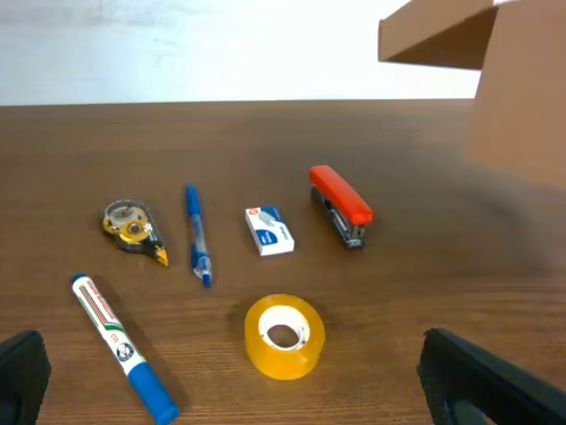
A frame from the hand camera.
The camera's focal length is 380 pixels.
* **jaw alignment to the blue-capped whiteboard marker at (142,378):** left: 6.0 centimetres / down: 12.4 centimetres
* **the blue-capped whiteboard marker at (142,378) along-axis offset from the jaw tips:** 9.7 centimetres
